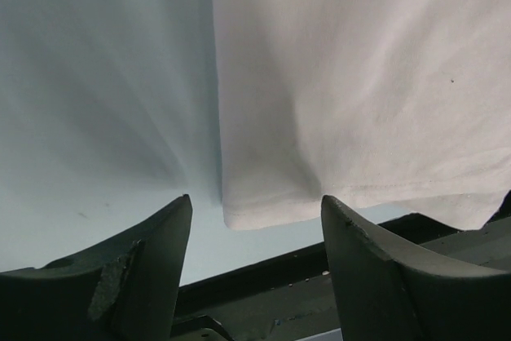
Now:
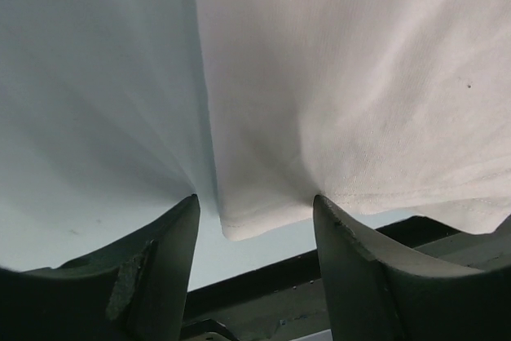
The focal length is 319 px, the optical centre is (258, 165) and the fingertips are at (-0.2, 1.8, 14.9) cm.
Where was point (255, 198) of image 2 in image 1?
[255, 187]
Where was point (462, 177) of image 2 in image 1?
[450, 171]
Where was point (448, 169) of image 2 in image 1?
[437, 161]
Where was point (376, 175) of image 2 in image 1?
[371, 167]
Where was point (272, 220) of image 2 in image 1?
[271, 215]
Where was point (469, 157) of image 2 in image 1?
[455, 149]
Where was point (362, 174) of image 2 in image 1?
[357, 166]
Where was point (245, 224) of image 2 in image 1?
[246, 214]
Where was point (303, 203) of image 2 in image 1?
[301, 200]
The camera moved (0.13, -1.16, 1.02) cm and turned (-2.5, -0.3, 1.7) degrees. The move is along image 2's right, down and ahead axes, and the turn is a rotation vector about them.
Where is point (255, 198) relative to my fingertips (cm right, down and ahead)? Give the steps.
In image 1: (255, 187)
Lens distortion: small
With the camera's turn undone = (255, 187) rotated by (2.5, 0.3, -1.7) degrees = (257, 173)
Parallax in y = 173 - 198 = -25 px
Pixels from centre = 173 - 165 = 8 px
Depth = (focal length · move down - pixels from centre · move ahead) / parallax = (319 · (-1.16) - 8 · 1.02) / (-25) = (-370.04 - 8.16) / (-25) = -378.2 / (-25) = 15.1 cm
Right of the camera = (x - centre x) · depth / focal length = (255 - 258) · 15.1 / 319 = -0.1 cm
Down from the camera = (y - centre y) · depth / focal length = (198 - 165) · 15.1 / 319 = 1.6 cm
From the fingertips = (right, down, depth) - fingertips = (-0.1, 1.6, 15.1) - (-0.2, 1.8, 14.9) = (0.1, -0.2, 0.2) cm
Would the fingertips close on that exact spot? yes
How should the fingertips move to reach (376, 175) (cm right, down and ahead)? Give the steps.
In image 1: (371, 167)
Lens distortion: small
With the camera's turn undone = (371, 167) rotated by (2.5, 0.3, -1.7) degrees = (373, 150)
Parallax in y = 150 - 175 = -25 px
Pixels from centre = 150 - 165 = -15 px
Depth = (focal length · move down - pixels from centre · move ahead) / parallax = (319 · (-1.16) - (-15) · 1.02) / (-25) = (-370.04 - (-15.3)) / (-25) = -354.74 / (-25) = 14.2 cm
Right of the camera = (x - centre x) · depth / focal length = (376 - 258) · 14.2 / 319 = 5.3 cm
Down from the camera = (y - centre y) · depth / focal length = (175 - 165) · 14.2 / 319 = 0.4 cm
From the fingertips = (right, down, depth) - fingertips = (5.3, 0.4, 14.2) - (-0.2, 1.8, 14.9) = (5.5, -1.4, -0.7) cm
Would the fingertips close on that exact spot? no
